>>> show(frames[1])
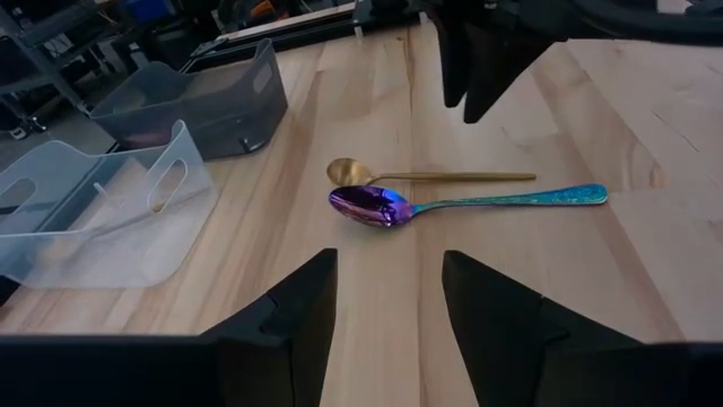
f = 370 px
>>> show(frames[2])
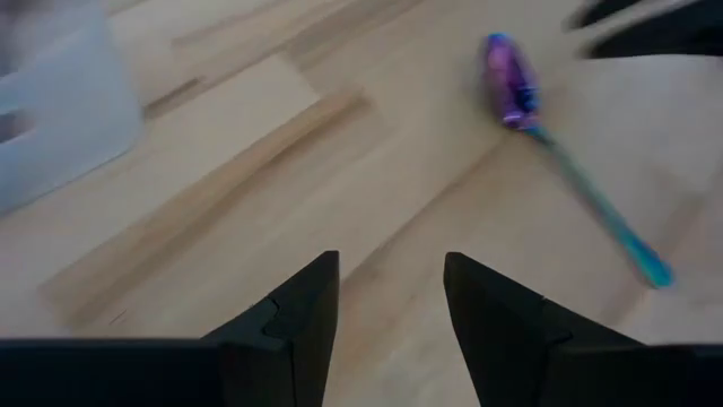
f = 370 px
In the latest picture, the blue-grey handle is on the right.
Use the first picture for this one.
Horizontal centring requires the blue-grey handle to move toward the left.
